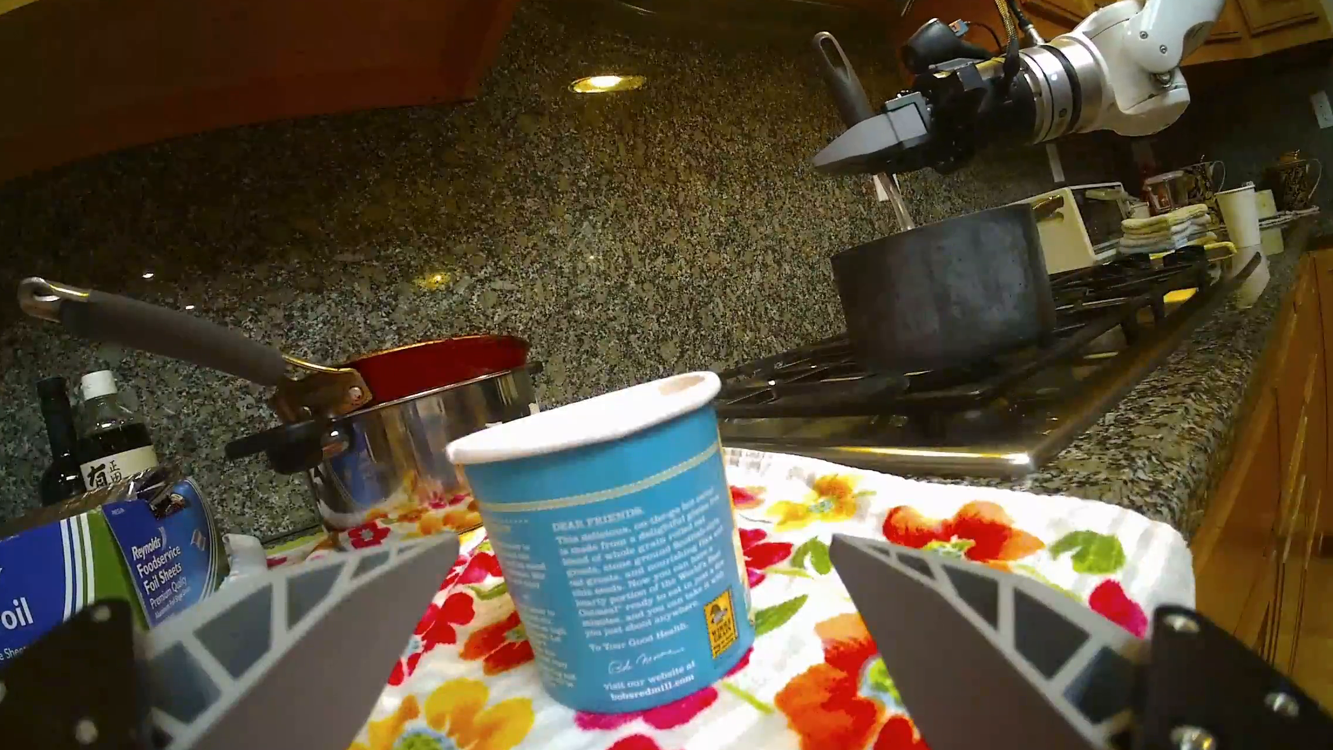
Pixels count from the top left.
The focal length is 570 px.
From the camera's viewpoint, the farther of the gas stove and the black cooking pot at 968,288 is the black cooking pot.
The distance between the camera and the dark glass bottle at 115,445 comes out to 42.1 centimetres.
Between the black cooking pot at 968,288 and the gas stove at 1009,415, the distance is 11.1 centimetres.
